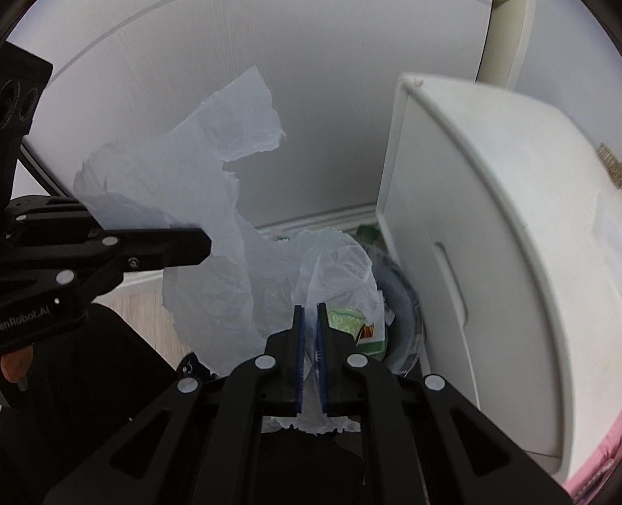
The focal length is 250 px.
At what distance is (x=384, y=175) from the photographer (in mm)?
321

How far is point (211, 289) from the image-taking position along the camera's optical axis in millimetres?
145

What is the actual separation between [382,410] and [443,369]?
23.3 cm

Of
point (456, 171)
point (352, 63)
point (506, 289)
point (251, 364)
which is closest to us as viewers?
point (251, 364)

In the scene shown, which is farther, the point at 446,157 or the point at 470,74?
the point at 470,74

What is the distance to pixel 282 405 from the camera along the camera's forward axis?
0.198 ft

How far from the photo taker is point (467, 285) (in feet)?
0.551

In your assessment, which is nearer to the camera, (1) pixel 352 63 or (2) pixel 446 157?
(2) pixel 446 157

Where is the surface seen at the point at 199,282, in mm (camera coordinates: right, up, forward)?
(-71, -19, 145)

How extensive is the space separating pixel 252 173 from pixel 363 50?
305mm

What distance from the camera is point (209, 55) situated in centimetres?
23.2

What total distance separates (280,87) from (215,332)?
0.344m

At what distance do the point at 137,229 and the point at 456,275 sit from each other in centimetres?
24.3

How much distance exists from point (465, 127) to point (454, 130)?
0.015m

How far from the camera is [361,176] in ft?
1.722

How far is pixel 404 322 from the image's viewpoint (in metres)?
0.314

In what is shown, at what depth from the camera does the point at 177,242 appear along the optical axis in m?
0.131

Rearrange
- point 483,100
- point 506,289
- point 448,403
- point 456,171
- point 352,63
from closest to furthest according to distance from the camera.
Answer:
point 448,403, point 506,289, point 456,171, point 483,100, point 352,63

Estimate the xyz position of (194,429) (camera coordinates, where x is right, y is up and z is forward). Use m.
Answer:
(-0.032, -0.048, 0.049)

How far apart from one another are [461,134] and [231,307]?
0.217 m

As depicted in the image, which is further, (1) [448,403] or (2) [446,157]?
(2) [446,157]

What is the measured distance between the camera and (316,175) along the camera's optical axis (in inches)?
19.56

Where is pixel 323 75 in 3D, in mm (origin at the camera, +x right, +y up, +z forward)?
(19, 267, 302)
